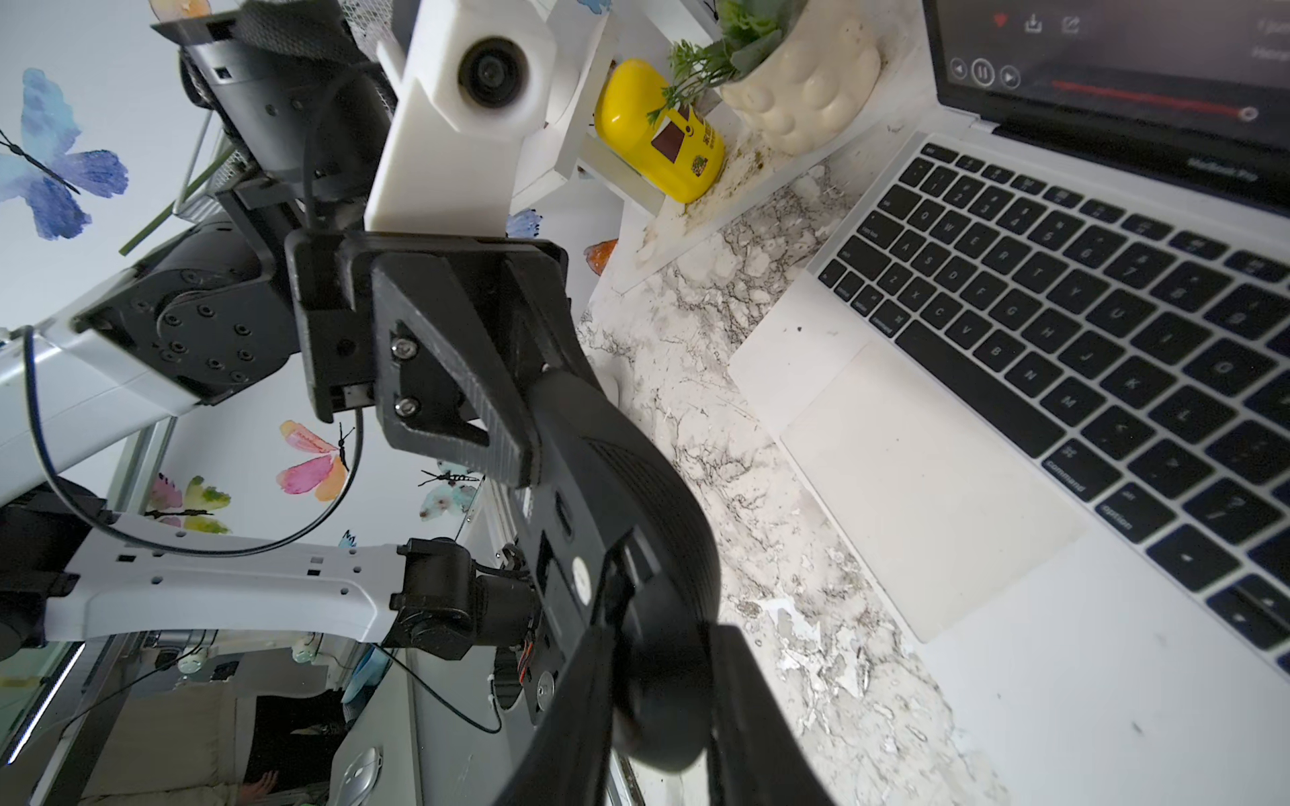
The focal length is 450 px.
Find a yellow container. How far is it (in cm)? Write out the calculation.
Position in the image: (674, 149)
Endpoints: (606, 84), (713, 183)
Size in pixels = √((713 − 606)² + (183 − 84)²) = 146 px
Physical size ≈ 12.7 cm
Distance = focal length × physical size ÷ size in pixels = 450 × 12.7 ÷ 146 = 39.1 cm
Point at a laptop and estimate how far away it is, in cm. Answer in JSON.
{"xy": [1014, 371], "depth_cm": 21.8}
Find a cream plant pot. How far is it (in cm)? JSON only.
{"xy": [803, 93], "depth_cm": 31.4}
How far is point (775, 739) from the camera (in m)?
0.067
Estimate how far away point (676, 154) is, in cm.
41.9
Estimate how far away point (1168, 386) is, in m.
0.177
